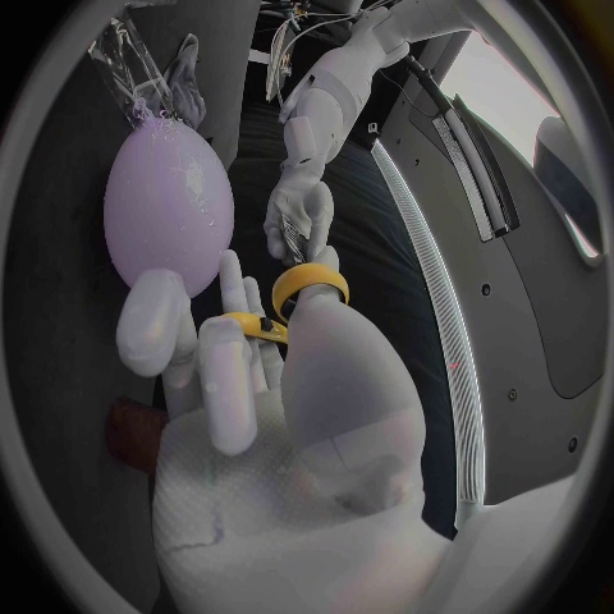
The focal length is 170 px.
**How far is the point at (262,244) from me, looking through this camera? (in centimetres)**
88.0 cm

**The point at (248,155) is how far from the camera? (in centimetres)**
115.8 cm

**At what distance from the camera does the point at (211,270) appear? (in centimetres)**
18.6 cm

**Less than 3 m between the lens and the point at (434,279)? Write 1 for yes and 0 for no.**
1

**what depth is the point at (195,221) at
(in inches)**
5.3 in

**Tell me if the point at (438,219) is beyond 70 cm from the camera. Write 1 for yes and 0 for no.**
1

